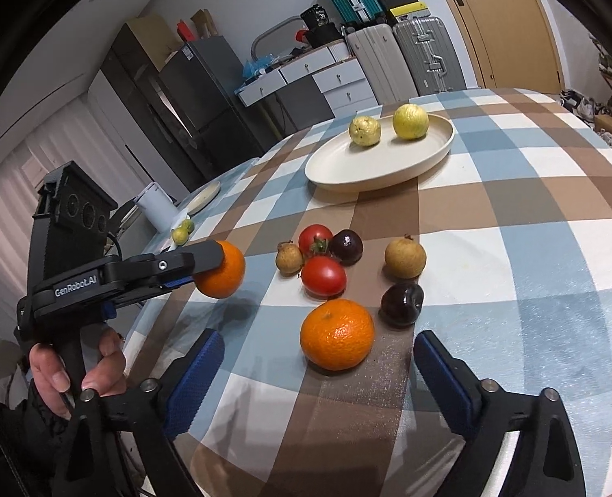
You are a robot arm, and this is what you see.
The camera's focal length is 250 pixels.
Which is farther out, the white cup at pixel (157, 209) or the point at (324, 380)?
white cup at pixel (157, 209)
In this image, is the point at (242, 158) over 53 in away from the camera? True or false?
True
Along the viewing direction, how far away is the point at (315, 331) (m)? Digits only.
0.124
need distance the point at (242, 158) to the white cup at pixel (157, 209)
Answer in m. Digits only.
1.386
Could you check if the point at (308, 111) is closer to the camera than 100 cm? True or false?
False
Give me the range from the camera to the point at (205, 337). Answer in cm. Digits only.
10.2
